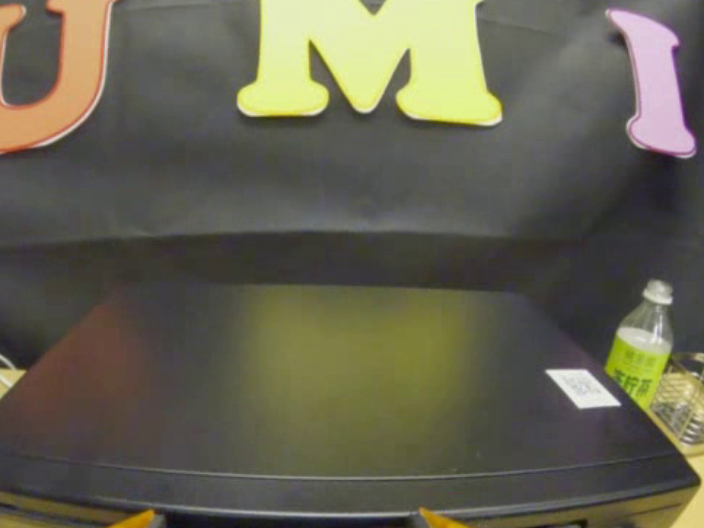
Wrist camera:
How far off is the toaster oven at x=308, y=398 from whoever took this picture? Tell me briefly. Approximately 19.5 cm.
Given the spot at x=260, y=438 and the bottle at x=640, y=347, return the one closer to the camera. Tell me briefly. The spot at x=260, y=438 is the nearer one.
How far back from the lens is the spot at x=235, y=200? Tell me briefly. The depth is 57.6 cm.
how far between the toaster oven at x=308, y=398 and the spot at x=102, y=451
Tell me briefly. Close to 9.1 cm.
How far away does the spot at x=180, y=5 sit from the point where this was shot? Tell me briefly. That's 52.0 cm.
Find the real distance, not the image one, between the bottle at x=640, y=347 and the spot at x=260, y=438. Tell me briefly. roughly 36.5 cm
